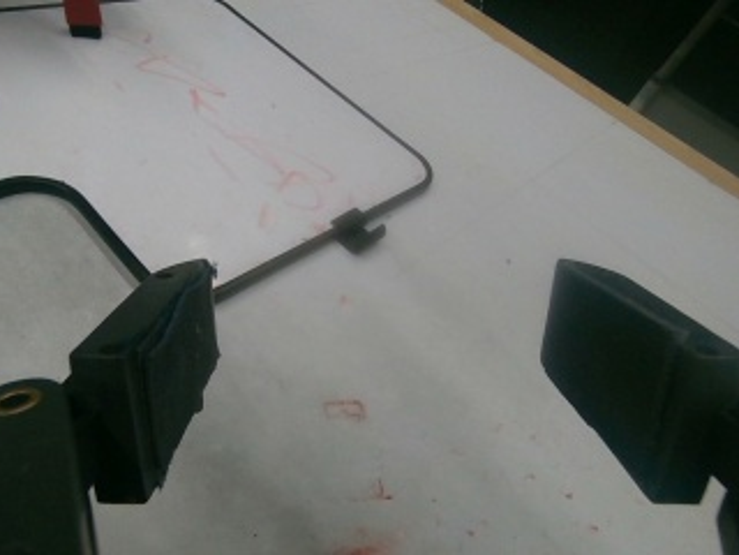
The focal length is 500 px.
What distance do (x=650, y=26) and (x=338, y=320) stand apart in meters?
1.723

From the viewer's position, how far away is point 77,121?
0.208 meters

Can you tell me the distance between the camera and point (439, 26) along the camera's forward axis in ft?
1.356

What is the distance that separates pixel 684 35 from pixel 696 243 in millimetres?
1481

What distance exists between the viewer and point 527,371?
0.209 metres

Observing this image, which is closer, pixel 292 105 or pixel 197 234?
pixel 197 234

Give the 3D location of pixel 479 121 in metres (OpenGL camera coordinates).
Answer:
(0.071, 0.101, -0.330)

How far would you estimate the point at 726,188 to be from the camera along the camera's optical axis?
0.418 m

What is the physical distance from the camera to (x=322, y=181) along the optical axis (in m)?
0.238

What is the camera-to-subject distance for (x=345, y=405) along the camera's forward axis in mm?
170

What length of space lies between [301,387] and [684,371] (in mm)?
120

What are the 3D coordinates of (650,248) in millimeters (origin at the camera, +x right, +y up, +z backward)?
(164, 17, -302)

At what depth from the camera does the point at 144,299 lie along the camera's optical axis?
0.259 feet

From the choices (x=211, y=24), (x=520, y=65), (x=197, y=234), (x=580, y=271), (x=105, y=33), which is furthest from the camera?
(x=520, y=65)

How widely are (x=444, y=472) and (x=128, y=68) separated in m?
0.235

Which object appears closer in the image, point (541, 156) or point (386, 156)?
point (386, 156)

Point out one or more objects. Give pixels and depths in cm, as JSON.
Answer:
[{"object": "board", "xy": [234, 105], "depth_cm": 25.2}, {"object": "small black clip", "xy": [356, 230], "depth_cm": 22.4}]

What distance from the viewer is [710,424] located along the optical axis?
0.238ft
